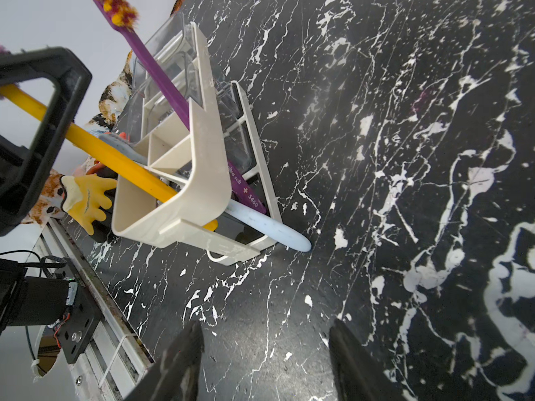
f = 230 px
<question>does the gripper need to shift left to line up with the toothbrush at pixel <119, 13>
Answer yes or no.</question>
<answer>yes</answer>
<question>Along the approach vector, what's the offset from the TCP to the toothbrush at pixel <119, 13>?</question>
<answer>approximately 0.078 m</answer>
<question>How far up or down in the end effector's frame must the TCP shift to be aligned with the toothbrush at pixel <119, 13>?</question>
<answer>0.117 m up</answer>
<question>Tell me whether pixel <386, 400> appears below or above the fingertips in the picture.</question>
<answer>below</answer>
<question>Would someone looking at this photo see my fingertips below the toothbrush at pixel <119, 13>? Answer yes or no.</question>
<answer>yes</answer>
